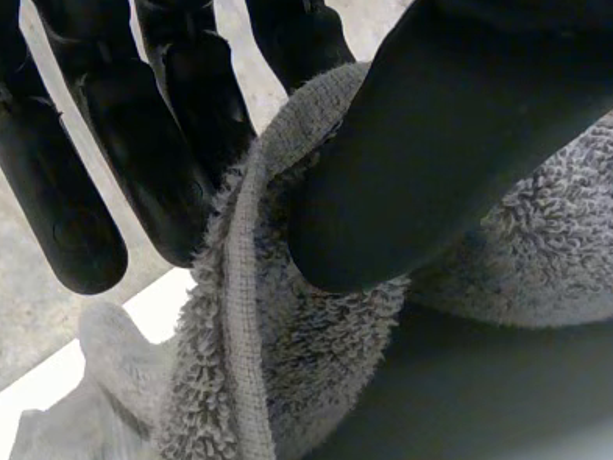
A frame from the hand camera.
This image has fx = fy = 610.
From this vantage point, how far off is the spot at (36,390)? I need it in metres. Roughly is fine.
It's roughly 0.53 m from the lens.
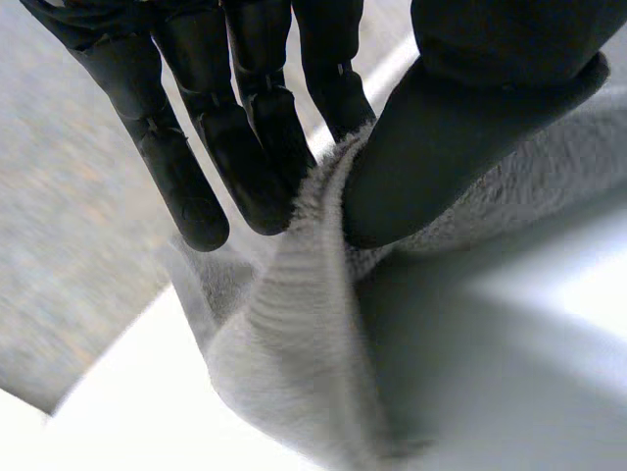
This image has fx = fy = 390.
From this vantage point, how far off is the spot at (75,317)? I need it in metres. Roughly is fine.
It's roughly 0.56 m from the lens.
